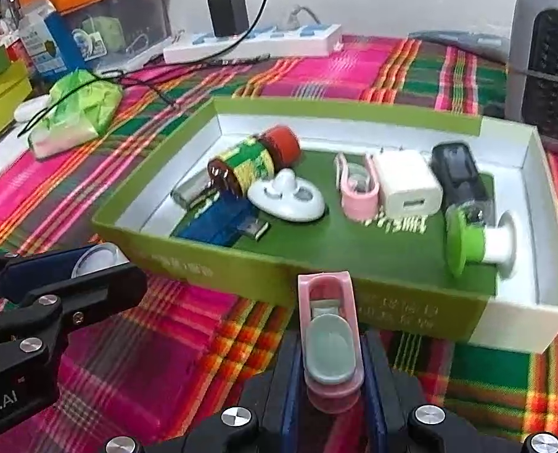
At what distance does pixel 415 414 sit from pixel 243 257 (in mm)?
101

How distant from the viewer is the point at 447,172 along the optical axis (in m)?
0.199

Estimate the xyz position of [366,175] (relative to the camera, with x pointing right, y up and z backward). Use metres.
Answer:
(0.051, 0.030, -0.217)

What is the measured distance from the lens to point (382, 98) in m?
0.309

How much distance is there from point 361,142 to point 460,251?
131 mm

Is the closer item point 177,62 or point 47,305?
point 47,305

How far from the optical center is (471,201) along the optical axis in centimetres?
18.0

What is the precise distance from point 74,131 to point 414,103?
1.093 ft

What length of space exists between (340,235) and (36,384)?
0.165 metres

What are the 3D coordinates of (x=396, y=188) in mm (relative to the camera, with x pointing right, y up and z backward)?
(63, 21, -196)

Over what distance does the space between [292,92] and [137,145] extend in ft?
0.502

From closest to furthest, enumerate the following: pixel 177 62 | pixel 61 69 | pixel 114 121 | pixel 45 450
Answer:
pixel 45 450 < pixel 114 121 < pixel 177 62 < pixel 61 69

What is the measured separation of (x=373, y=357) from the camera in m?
0.098

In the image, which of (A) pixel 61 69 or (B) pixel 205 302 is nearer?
(B) pixel 205 302

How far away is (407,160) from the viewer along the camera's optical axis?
214 mm

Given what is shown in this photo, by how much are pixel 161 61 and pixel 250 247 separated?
0.474 meters

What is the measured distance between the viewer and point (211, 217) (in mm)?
210

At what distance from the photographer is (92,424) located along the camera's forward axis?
0.147 m

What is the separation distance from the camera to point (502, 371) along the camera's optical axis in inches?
5.21

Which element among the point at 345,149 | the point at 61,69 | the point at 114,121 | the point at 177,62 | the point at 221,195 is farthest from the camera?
the point at 61,69

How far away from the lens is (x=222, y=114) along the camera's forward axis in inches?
11.62

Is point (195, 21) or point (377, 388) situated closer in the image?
point (377, 388)

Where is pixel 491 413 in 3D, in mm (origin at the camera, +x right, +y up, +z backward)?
(83, -75, -121)
